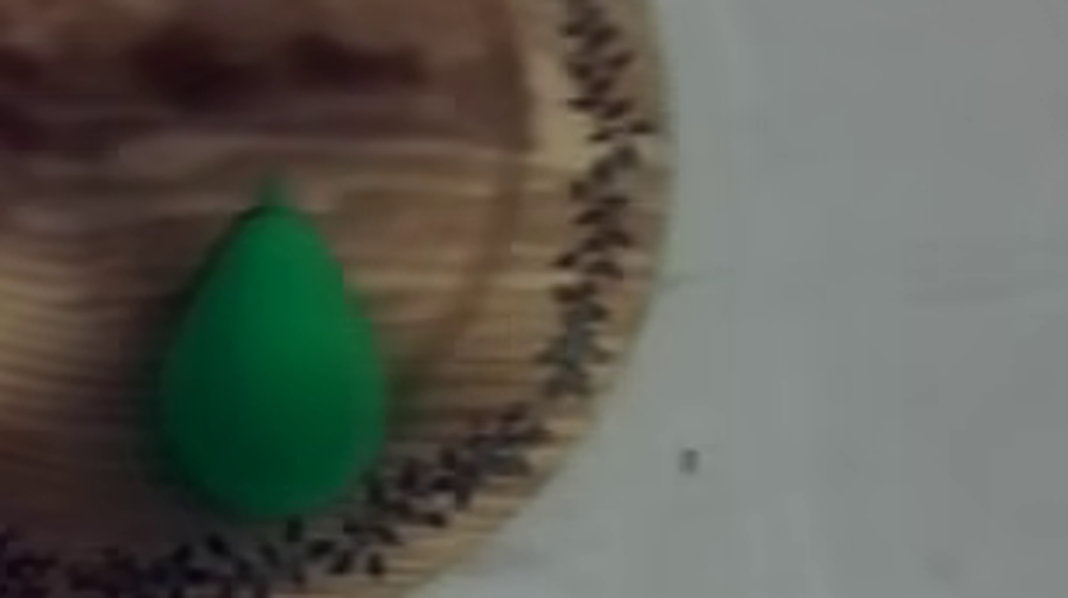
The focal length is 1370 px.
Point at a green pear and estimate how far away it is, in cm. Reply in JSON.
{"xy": [274, 368], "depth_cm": 32.6}
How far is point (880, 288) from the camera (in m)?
0.46
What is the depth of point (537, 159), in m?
0.40
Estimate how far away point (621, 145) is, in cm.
41.0
